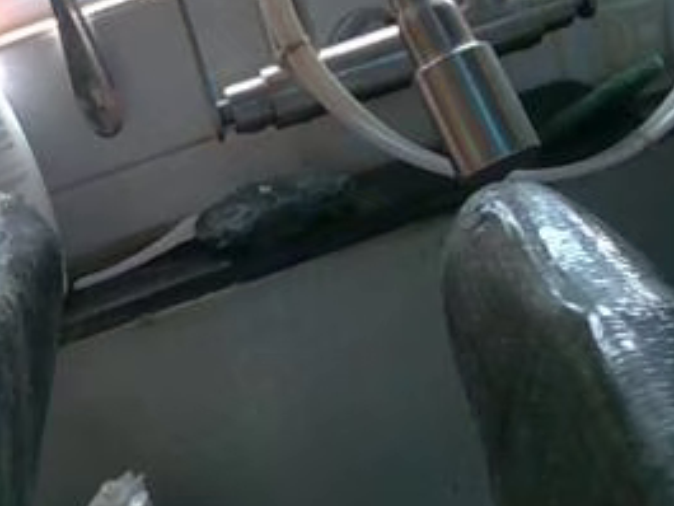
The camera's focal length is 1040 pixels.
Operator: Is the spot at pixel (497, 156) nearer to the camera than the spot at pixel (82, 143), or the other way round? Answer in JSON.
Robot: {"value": "spot at pixel (497, 156)"}
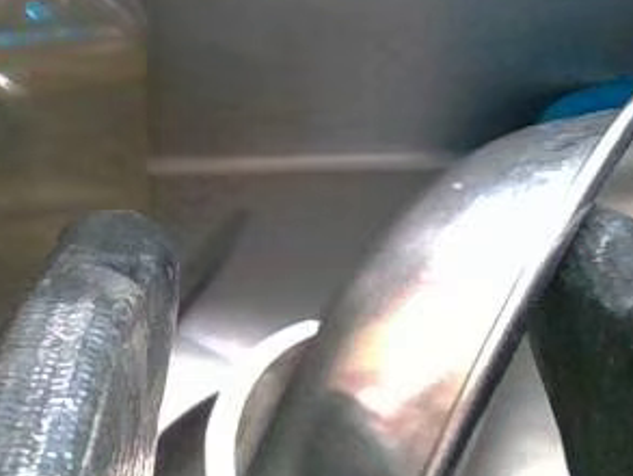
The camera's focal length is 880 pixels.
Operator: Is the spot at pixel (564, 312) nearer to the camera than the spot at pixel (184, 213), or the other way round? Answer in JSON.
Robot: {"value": "spot at pixel (564, 312)"}
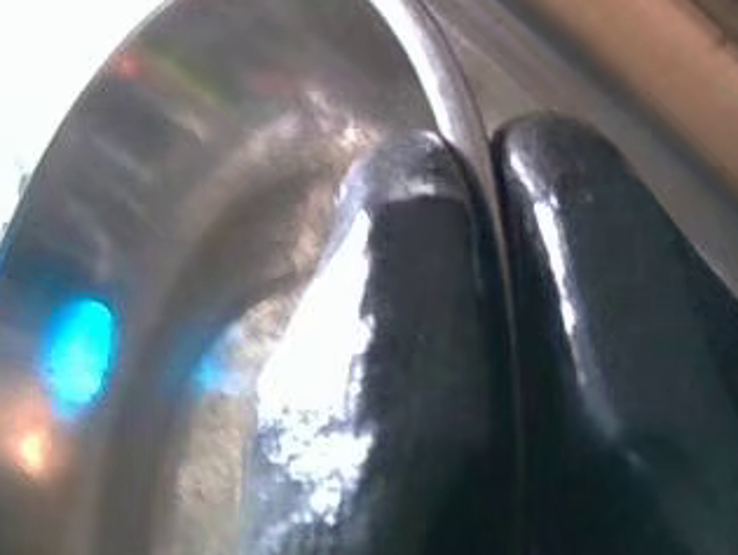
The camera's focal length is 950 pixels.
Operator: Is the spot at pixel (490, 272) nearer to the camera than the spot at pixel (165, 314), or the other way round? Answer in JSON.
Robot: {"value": "spot at pixel (490, 272)"}
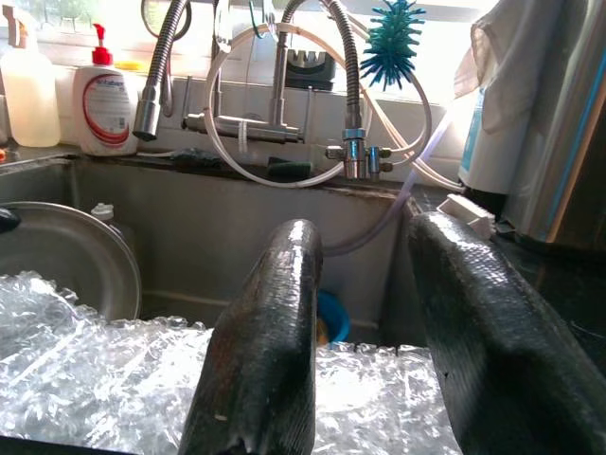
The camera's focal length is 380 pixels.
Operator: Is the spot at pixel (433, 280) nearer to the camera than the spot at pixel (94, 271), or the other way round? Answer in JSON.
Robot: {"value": "spot at pixel (433, 280)"}
